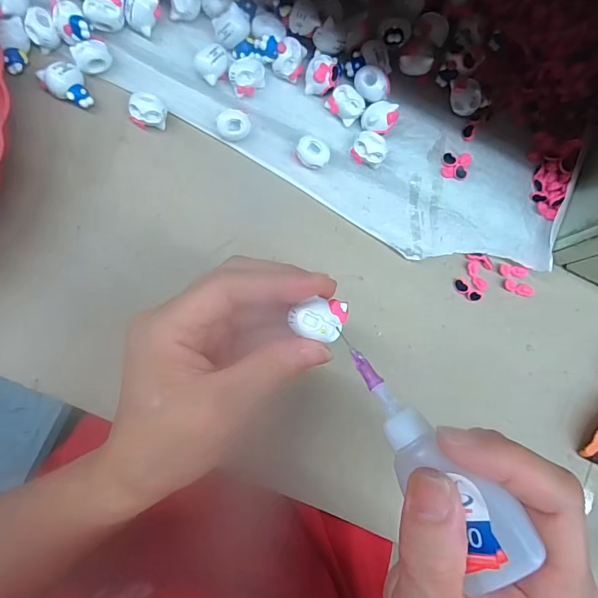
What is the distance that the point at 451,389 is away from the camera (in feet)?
1.072

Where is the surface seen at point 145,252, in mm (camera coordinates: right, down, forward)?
(-110, -33, 303)

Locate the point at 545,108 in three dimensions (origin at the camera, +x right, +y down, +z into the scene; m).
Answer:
(0.197, -0.153, 0.340)

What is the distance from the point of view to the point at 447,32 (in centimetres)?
32.7

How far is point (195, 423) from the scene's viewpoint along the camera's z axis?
175 mm

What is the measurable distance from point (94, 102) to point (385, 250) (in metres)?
0.241

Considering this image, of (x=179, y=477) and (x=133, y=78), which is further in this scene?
(x=133, y=78)

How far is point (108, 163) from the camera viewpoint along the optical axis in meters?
0.308

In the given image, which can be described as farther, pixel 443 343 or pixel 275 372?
pixel 443 343

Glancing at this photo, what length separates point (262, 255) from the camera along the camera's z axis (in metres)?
0.319

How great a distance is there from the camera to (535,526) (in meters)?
0.138

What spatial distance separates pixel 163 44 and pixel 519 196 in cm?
29.4

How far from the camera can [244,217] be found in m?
0.320

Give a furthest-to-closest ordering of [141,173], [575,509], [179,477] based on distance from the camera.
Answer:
[141,173], [179,477], [575,509]

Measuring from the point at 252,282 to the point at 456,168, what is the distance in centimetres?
22.4

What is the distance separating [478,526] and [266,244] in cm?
23.0

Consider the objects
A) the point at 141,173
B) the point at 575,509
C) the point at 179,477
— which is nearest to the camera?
the point at 575,509

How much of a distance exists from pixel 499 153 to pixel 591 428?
232mm

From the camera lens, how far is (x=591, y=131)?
332mm

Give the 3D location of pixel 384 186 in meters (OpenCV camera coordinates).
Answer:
(0.066, -0.087, 0.331)

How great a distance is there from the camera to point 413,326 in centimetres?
32.9

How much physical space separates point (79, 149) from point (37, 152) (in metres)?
0.027

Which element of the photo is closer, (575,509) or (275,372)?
(575,509)
